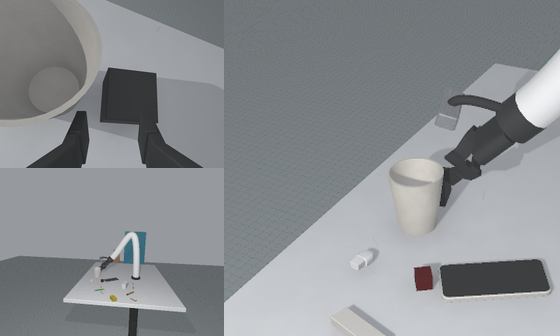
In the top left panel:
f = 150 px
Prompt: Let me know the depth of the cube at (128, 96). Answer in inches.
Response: It's roughly 5.1 inches from the lens.

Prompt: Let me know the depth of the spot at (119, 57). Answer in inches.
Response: It's roughly 7.4 inches from the lens.

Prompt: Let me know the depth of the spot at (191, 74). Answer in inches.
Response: It's roughly 7.9 inches from the lens.

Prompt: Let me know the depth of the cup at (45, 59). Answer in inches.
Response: It's roughly 5.9 inches from the lens.

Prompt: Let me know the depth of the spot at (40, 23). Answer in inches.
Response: It's roughly 4.4 inches from the lens.

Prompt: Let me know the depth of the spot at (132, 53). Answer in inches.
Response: It's roughly 7.6 inches from the lens.

